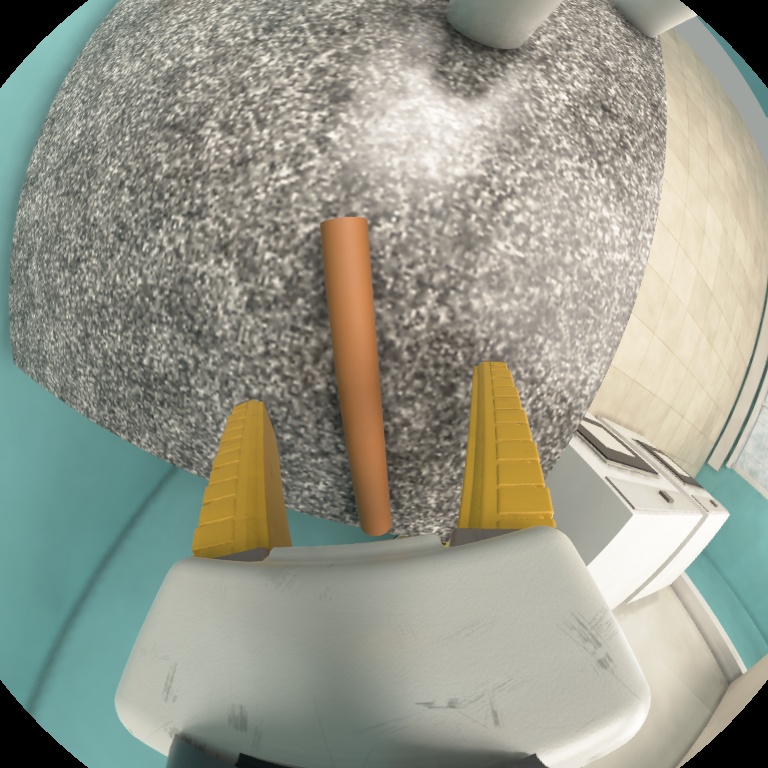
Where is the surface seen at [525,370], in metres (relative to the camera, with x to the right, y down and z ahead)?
(0.101, -0.010, 0.191)

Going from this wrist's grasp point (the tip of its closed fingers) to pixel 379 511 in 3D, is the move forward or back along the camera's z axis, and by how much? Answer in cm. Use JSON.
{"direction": "forward", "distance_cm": 3.3}

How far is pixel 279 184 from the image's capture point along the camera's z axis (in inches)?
5.54

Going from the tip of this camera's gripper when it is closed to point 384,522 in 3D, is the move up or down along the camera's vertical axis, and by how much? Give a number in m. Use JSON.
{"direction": "down", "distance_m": 0.097}

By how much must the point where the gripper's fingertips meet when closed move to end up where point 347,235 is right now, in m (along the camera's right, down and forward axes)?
(-0.010, -0.085, -0.035)

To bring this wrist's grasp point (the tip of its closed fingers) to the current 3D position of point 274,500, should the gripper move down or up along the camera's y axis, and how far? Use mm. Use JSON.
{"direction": "down", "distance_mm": 32}

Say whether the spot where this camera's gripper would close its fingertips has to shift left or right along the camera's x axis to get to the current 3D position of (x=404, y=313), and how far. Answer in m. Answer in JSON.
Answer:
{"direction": "right", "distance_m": 0.021}

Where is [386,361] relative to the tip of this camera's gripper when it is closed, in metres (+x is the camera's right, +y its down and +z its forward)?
(0.010, -0.024, 0.017)

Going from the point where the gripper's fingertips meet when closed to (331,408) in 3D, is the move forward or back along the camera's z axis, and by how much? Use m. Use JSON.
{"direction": "forward", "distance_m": 0.028}

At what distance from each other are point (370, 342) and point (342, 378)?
26 mm

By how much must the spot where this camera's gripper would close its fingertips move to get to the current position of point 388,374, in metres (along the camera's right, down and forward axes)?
(0.011, -0.016, 0.021)

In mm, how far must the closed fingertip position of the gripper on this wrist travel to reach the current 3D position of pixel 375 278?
73

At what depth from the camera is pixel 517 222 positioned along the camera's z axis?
0.505ft

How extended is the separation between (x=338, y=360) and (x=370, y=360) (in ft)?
0.06

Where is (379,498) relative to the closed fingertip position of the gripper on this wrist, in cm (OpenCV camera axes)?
(0.5, 7.1, 2.9)

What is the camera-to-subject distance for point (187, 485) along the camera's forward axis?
81.4cm

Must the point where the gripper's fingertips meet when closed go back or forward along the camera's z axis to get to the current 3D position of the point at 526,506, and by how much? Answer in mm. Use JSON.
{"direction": "back", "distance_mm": 108}

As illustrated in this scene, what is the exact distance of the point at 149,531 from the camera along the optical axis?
58.7 cm

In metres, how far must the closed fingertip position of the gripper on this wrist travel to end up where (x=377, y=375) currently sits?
0.02

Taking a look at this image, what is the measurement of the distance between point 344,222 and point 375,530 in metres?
0.21
